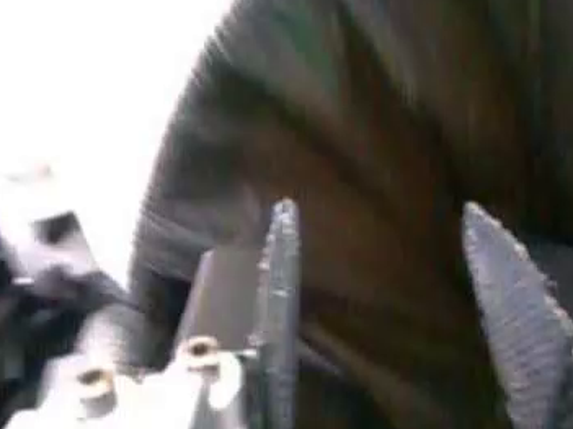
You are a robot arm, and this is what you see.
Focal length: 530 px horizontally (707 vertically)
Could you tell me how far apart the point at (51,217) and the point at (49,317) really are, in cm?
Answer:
approx. 24.1 cm
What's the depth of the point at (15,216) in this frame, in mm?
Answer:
approx. 1145 mm
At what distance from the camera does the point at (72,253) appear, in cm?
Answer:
approx. 110.5 cm
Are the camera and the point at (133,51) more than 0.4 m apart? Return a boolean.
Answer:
true
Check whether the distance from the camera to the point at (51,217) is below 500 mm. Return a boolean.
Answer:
false
